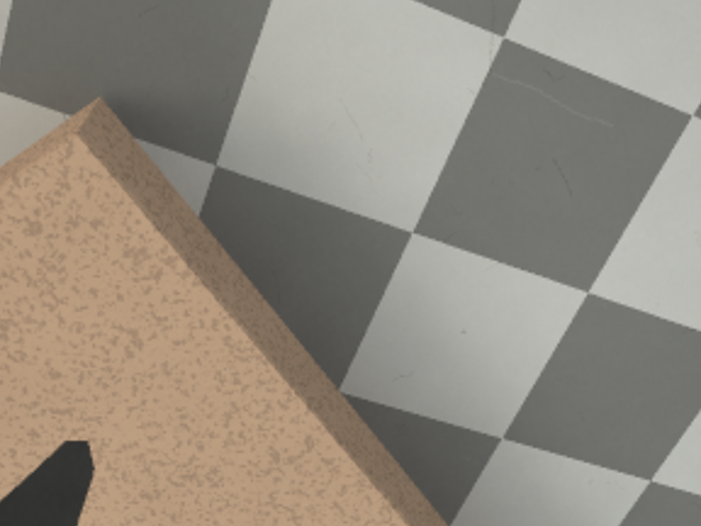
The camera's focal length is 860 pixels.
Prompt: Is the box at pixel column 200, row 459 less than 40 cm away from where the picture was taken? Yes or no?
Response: Yes

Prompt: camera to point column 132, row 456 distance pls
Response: Approximately 24.1 cm.

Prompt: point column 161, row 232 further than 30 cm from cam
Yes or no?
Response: No

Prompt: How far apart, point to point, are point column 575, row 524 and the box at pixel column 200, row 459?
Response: ~14.3 cm

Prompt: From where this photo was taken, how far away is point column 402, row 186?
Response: It's 24.1 cm away.

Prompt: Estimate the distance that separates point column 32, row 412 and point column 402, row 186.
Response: Estimated: 11.9 cm.

